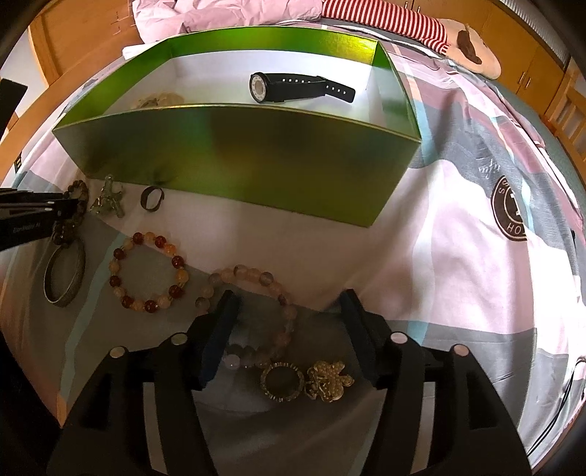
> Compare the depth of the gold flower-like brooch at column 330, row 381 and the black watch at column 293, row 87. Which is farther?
the black watch
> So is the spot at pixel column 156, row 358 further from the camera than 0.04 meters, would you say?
yep
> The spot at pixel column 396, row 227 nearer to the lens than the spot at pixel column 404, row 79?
yep
